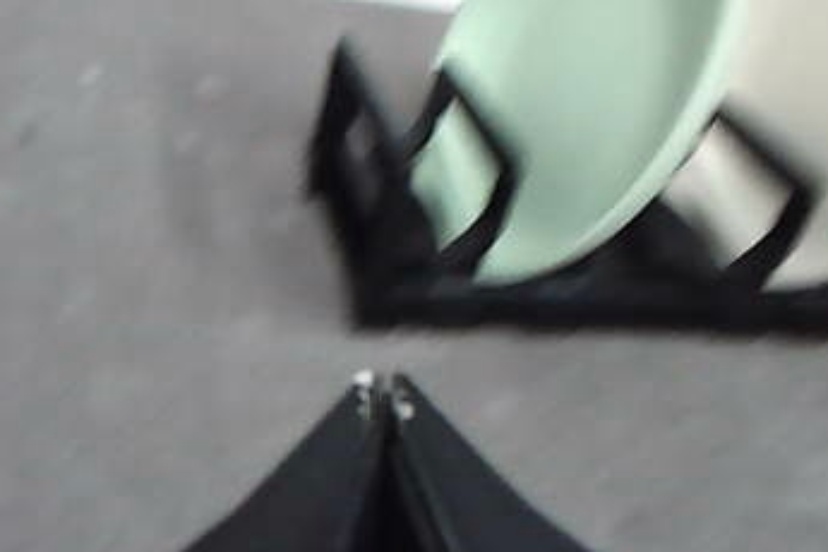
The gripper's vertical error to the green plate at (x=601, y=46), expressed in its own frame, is 0.04 m down.
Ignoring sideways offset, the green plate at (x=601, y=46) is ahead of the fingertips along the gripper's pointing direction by 0.36 m.
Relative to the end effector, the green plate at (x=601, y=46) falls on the right.
